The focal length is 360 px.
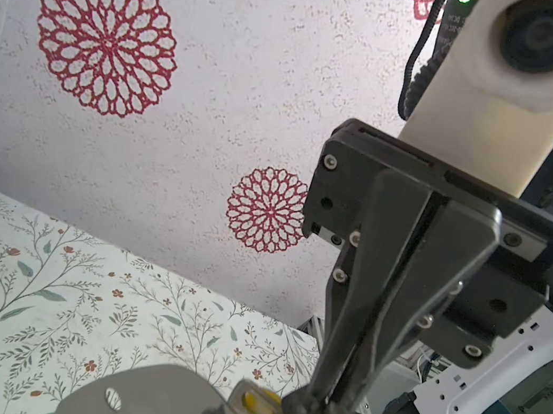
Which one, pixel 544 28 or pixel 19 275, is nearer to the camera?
pixel 544 28

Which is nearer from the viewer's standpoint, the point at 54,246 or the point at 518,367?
the point at 518,367

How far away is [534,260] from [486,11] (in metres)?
0.090

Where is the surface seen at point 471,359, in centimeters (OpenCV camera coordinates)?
(8.3, 6.1, 15.0)

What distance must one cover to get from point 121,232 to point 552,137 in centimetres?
70.2

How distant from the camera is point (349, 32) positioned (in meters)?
0.578

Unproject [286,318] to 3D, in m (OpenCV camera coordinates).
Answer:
(0.020, 0.238, 0.797)

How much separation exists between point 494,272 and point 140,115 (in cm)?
59.4

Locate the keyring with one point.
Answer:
[169, 391]

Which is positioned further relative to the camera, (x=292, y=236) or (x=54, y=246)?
(x=292, y=236)

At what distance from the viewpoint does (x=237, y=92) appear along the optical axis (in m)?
0.607

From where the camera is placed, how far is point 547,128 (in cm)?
11.3

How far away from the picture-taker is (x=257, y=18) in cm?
56.5

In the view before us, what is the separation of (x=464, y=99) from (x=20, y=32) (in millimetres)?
664

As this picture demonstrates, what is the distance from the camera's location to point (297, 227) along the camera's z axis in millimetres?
712

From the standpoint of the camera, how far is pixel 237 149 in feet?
2.114

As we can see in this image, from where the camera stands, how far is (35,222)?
1.867 feet

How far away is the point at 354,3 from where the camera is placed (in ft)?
1.846
